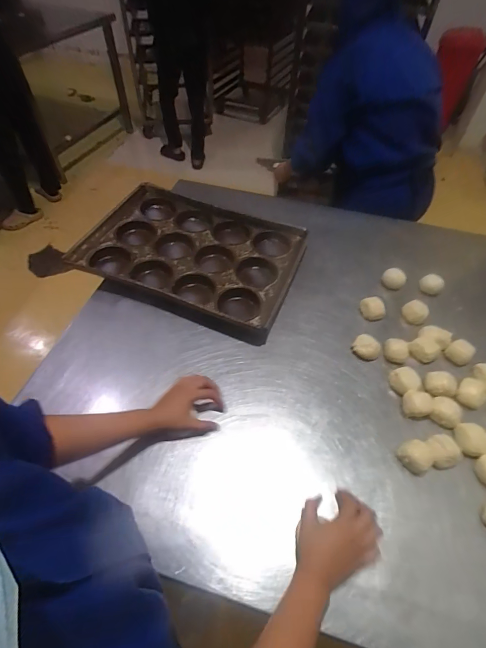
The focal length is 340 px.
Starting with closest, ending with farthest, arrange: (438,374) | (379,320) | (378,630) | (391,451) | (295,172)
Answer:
(378,630), (391,451), (438,374), (379,320), (295,172)

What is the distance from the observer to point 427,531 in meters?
0.56

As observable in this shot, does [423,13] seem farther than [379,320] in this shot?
Yes

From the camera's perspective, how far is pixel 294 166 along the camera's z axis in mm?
1369

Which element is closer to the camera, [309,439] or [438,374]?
[309,439]

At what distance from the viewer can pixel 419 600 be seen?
0.50m

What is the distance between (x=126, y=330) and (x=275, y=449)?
441mm

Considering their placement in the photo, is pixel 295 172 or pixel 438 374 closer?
pixel 438 374

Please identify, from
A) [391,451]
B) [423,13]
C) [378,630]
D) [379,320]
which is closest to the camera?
[378,630]

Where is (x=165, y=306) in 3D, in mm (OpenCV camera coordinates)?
(-191, -43, 844)

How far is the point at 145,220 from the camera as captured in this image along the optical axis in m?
1.02

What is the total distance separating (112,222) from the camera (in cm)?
102.6

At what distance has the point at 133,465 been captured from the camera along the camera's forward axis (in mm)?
614

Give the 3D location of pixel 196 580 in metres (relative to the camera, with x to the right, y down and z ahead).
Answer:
(-0.069, 0.383, 0.513)

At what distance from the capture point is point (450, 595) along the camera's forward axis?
505mm

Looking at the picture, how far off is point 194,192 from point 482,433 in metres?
1.10

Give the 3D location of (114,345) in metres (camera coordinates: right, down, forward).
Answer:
(-0.293, 0.050, 0.785)

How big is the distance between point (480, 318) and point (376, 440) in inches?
26.61

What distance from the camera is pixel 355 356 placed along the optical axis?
767 mm

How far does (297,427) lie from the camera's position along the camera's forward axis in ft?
2.17

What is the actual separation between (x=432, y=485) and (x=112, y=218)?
3.425 ft

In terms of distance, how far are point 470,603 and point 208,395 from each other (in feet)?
1.66

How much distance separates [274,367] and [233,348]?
0.10 meters
